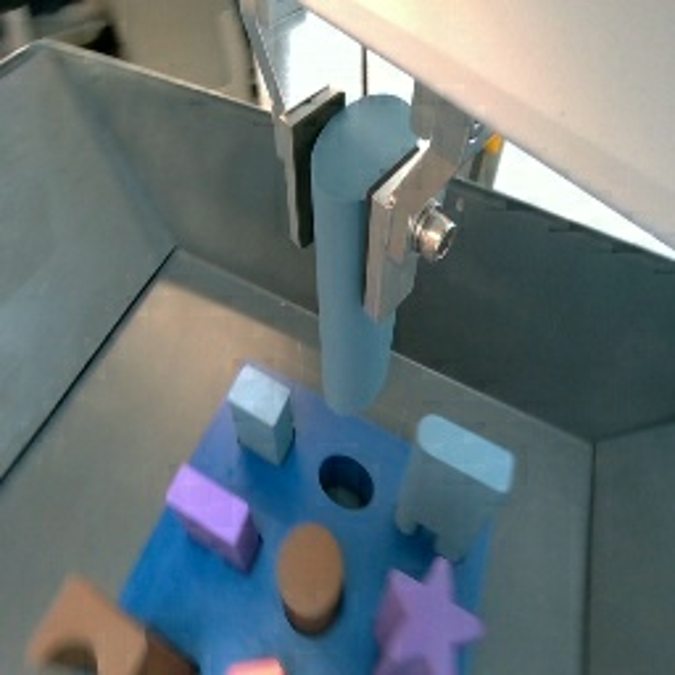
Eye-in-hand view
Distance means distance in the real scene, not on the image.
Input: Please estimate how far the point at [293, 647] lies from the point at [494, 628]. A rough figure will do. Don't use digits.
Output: sixteen centimetres
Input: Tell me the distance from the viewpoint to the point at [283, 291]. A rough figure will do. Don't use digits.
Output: forty-seven centimetres
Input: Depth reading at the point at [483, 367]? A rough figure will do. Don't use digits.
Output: forty-one centimetres
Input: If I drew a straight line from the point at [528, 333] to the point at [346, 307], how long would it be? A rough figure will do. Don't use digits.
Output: twenty-eight centimetres
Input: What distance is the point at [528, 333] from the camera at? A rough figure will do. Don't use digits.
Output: thirty-seven centimetres
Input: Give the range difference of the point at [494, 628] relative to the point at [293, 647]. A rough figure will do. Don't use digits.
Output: five centimetres
